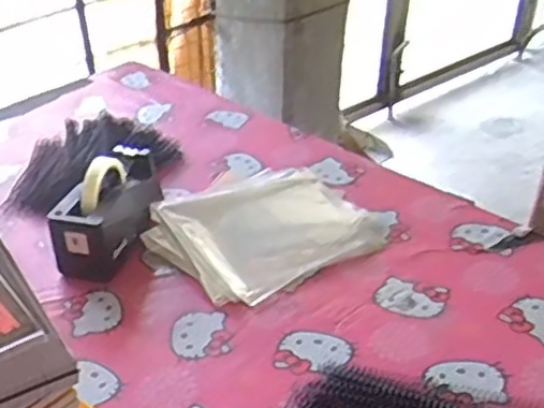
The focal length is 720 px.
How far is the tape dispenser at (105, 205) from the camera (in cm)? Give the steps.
Edge pixels: (147, 149), (61, 274)
Actual size ≈ 20.4 cm
Apparent size = √((147 - 61)² + (274 - 149)²) = 152 px
Depth = focal length · actual size / apparent size = 720 · 20.4 / 152 = 96.6 cm
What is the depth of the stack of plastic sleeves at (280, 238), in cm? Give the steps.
Edge pixels: (142, 239), (389, 223)
Actual size ≈ 33.1 cm
Apparent size = √((389 - 142)² + (239 - 223)²) = 248 px
Depth = focal length · actual size / apparent size = 720 · 33.1 / 248 = 96.1 cm
